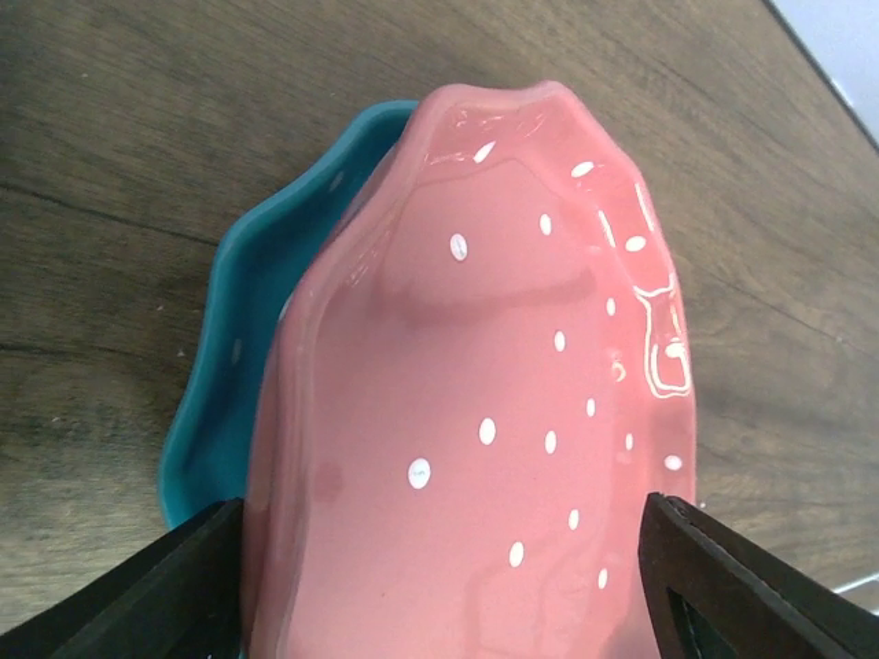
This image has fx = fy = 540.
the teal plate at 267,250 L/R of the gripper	left
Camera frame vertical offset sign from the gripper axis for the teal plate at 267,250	up
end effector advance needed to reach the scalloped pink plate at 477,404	64 millimetres
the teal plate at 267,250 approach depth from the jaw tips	66 millimetres
